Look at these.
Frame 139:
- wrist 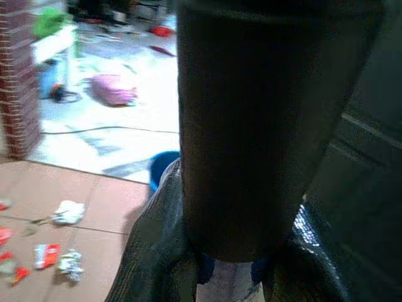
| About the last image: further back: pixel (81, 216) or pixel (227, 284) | pixel (81, 216) |
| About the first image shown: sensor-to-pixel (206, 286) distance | 7.7 cm |
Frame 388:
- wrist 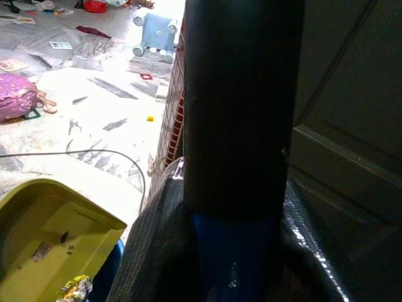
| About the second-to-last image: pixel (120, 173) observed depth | 117.8 cm |
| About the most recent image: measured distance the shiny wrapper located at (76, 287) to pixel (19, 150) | 75.9 cm |
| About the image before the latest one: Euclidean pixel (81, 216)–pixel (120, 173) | 27.2 cm |
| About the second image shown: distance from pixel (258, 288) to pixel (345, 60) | 44.1 cm |
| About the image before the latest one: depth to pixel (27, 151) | 108.2 cm |
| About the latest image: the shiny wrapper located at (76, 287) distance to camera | 52.5 cm |
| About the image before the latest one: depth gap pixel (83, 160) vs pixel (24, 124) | 16.2 cm |
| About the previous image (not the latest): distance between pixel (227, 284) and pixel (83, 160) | 123.3 cm |
